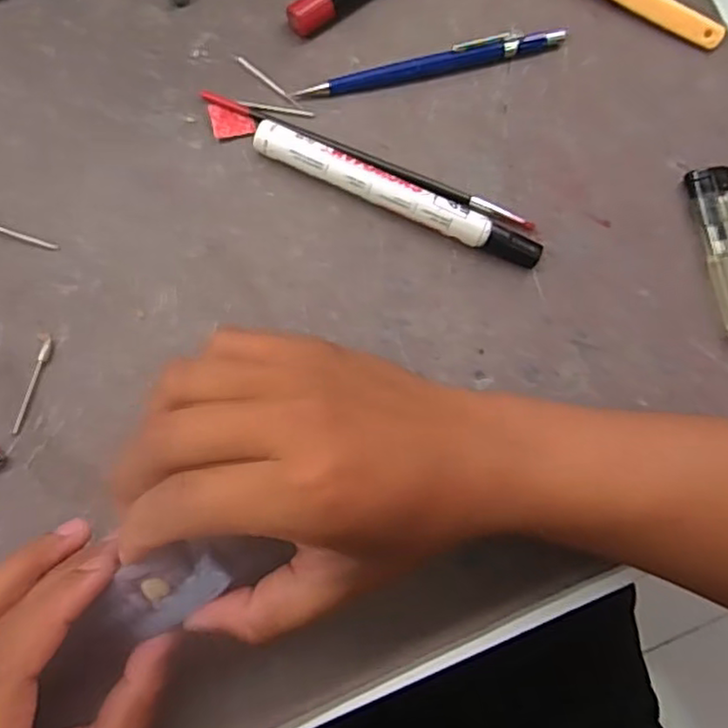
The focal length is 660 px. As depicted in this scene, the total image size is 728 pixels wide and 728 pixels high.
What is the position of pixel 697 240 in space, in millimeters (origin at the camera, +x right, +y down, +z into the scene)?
(160, -59, 325)

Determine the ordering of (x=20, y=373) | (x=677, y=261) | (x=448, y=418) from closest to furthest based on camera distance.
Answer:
(x=448, y=418), (x=20, y=373), (x=677, y=261)

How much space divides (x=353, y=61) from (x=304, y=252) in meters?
0.103

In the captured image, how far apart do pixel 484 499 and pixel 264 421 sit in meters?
0.085

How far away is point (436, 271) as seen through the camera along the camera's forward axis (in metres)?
0.317

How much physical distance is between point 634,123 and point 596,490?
0.195 metres

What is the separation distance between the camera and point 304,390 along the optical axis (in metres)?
0.213

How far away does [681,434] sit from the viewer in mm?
259

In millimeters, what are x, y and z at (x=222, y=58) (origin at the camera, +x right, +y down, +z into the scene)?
(-71, -153, 325)

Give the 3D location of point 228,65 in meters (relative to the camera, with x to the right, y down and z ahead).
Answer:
(-0.068, -0.150, 0.324)

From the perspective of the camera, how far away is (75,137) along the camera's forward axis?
314mm

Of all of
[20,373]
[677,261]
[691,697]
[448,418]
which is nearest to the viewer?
[448,418]

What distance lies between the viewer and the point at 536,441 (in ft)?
0.816

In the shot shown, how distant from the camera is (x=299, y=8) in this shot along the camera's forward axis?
0.316 meters

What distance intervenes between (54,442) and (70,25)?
0.687ft

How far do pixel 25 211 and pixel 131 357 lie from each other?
0.293 feet

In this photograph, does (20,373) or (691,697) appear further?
(691,697)

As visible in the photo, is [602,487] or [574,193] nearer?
[602,487]

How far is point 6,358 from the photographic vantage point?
0.298 metres

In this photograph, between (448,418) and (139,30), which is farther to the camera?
(139,30)

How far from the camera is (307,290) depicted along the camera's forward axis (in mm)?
312

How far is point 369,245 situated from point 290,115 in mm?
77

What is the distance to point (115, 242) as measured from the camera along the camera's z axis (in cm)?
30.9
